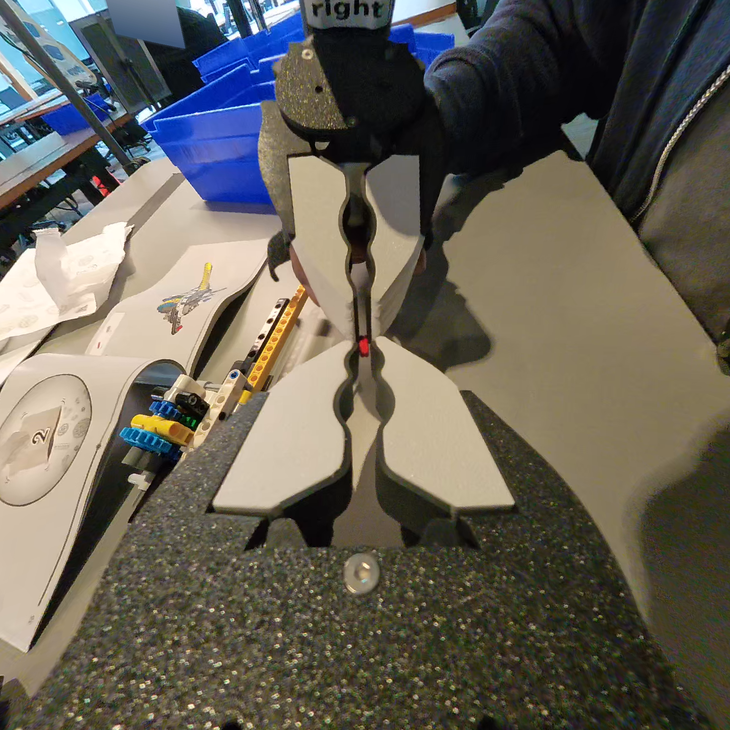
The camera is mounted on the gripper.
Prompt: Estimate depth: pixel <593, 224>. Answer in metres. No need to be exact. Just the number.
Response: 0.24

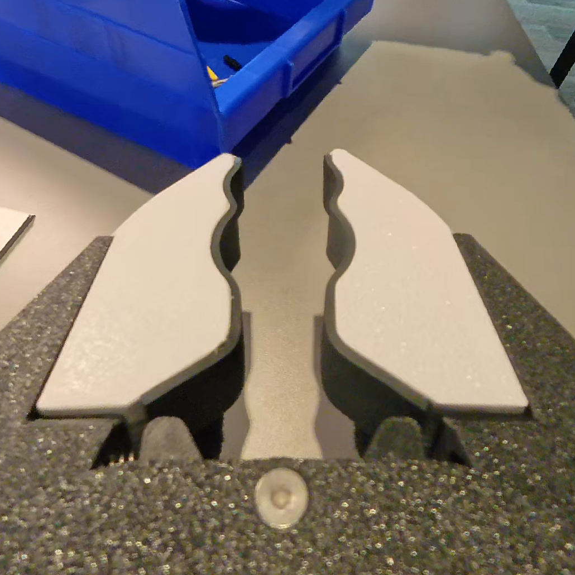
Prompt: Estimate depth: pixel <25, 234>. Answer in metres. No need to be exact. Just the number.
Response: 0.21

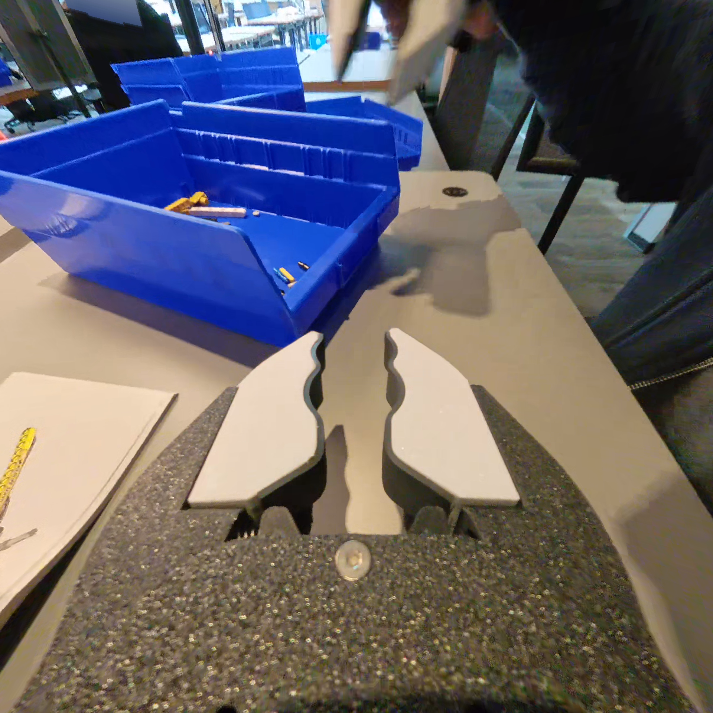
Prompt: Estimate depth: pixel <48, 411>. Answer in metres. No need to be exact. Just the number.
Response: 0.20

